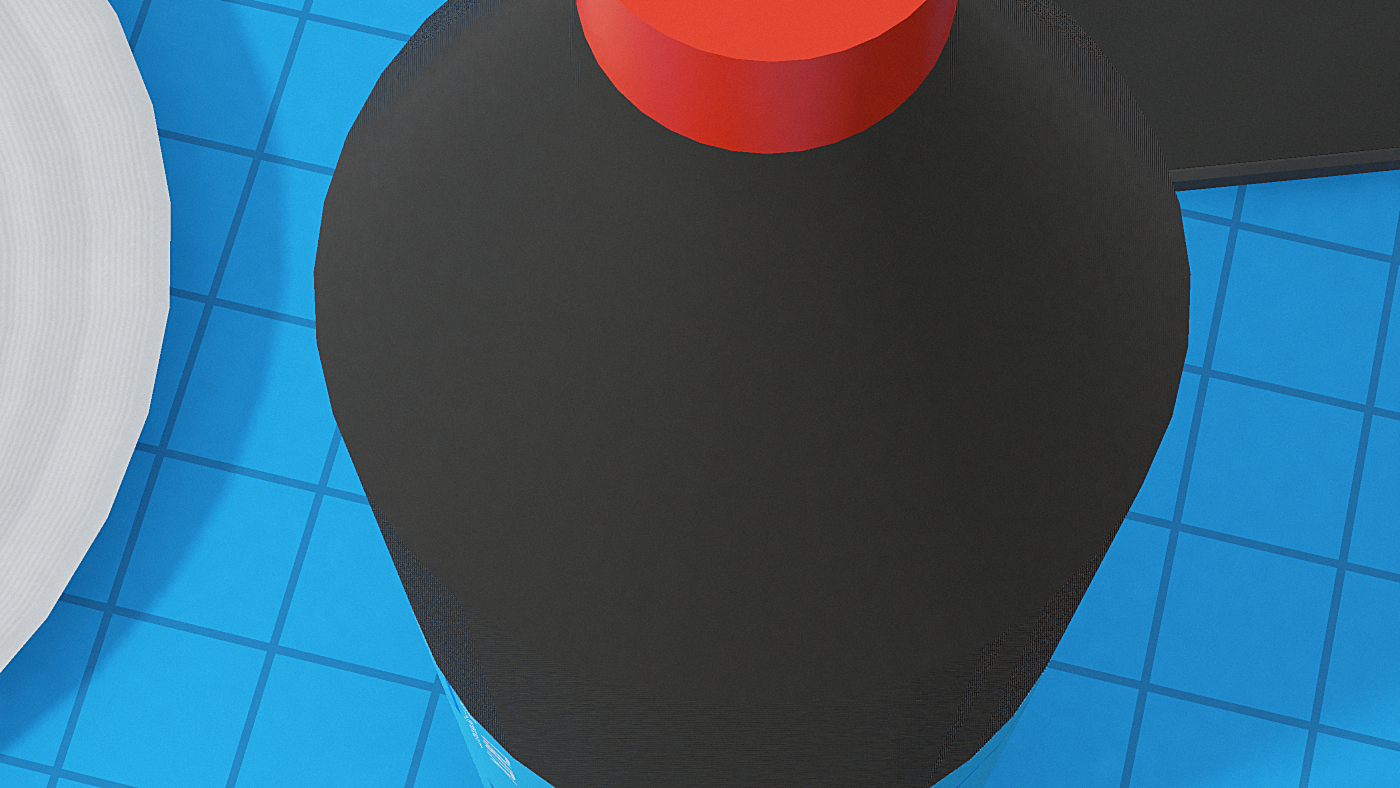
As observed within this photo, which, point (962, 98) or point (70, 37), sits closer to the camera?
point (962, 98)

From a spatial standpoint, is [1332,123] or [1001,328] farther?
[1332,123]

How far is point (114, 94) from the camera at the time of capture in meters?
0.508

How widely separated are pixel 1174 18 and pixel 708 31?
1.157 ft

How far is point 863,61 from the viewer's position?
0.636ft

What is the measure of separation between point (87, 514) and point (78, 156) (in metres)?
0.073

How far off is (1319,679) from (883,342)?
290mm

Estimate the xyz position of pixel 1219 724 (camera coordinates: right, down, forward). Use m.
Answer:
(0.095, 0.060, 0.490)

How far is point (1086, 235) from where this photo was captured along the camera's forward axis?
0.243 m

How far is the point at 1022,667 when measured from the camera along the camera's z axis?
29.2 centimetres

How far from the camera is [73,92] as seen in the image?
512 millimetres

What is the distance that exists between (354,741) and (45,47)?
147 millimetres

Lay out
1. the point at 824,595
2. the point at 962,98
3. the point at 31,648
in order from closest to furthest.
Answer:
the point at 962,98 < the point at 824,595 < the point at 31,648

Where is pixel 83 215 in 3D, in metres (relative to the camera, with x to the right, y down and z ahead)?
(-0.116, -0.034, 0.505)

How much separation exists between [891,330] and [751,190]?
0.022 meters

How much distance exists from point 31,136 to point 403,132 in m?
0.280

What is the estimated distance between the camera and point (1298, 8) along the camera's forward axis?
529mm

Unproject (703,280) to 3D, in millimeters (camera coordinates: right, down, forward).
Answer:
(0, -9, 220)

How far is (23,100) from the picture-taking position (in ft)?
1.692

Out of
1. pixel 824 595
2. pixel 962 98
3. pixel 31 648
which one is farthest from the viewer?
pixel 31 648

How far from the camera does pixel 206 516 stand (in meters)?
0.503

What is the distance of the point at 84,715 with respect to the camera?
49.1 cm
